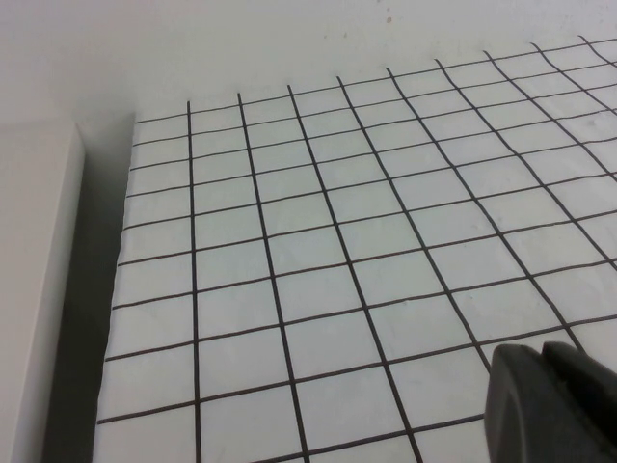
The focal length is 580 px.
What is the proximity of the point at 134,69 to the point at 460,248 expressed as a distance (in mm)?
374

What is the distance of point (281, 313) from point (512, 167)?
22.6cm

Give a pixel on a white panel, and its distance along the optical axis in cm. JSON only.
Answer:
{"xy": [34, 290], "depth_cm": 40.6}

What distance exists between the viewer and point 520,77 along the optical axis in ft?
1.888

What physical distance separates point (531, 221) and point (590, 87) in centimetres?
22.2

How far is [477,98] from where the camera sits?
0.551m

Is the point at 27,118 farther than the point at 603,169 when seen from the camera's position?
Yes

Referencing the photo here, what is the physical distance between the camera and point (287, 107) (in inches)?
22.82

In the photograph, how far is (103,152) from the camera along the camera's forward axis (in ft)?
2.091

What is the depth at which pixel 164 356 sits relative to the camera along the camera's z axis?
13.70 inches

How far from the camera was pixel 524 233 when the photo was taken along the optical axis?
39.8cm

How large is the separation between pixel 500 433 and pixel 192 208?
0.386 meters

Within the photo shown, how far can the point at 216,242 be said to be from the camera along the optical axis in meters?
0.426

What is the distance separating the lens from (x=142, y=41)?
22.18 inches

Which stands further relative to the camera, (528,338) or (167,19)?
(167,19)

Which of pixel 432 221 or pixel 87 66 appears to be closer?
pixel 432 221

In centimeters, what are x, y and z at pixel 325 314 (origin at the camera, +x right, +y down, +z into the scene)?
(1.3, 4.7, 36.0)

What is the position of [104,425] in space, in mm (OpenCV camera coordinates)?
(-107, 100, 315)
